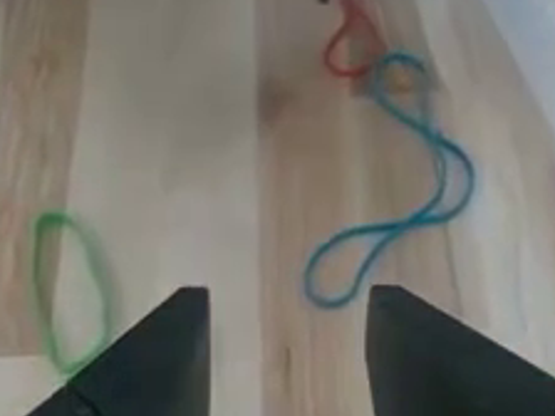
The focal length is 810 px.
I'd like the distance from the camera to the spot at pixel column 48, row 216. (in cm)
Around 35.5 cm.
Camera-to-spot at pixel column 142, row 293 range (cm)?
Around 33.2 cm.
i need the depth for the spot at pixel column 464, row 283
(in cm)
Around 32.1 cm.
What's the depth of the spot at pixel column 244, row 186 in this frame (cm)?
Around 35.2 cm.
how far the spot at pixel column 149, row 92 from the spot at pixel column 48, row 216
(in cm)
Around 7.7 cm.
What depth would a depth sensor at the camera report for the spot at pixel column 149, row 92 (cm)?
Around 38.3 cm.
